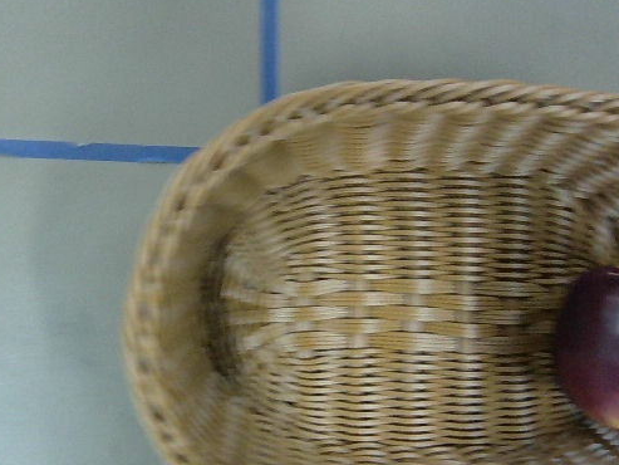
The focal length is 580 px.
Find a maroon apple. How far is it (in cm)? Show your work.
Pixel: (603, 324)
Endpoints: (602, 268), (602, 424)
Apparent size = 424 - 268 = 156 px
True size ≈ 8.4 cm
Distance = focal length × true size / apparent size = 580 × 8.4 / 156 = 31.2 cm
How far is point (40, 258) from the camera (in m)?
0.34
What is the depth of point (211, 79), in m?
0.33
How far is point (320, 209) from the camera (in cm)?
33.7
